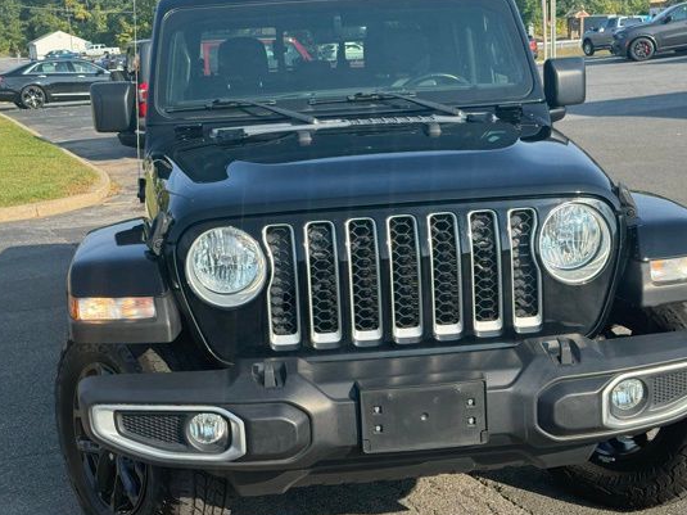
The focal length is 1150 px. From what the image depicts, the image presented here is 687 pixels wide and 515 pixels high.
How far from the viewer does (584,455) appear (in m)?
3.78

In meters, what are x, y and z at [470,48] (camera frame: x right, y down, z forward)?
(0.58, -0.95, 5.23)

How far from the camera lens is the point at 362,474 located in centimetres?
362

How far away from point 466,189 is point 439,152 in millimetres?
366

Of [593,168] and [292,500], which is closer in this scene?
[593,168]

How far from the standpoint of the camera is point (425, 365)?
3.50 m

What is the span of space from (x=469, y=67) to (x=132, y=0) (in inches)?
95.3

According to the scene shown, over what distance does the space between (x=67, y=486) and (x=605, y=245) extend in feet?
8.13

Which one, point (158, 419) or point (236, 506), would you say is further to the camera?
point (236, 506)

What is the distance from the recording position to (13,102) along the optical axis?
35484mm

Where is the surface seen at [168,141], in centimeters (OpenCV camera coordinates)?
(-73, -48, 483)

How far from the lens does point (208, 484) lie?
3.85 metres

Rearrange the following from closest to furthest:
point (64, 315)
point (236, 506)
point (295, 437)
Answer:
point (295, 437), point (236, 506), point (64, 315)

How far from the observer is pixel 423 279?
3.58 meters

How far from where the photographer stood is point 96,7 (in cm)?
6809

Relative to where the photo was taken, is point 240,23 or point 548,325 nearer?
point 548,325

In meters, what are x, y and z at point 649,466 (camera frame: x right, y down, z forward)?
(1.10, 0.76, 4.15)

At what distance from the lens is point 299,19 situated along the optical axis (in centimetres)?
532

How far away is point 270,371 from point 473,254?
73 cm

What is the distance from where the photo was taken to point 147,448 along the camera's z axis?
139 inches

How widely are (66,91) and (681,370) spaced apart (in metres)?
33.9

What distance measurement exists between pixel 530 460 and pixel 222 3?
273 centimetres

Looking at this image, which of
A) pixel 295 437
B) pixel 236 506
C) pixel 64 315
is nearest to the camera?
pixel 295 437
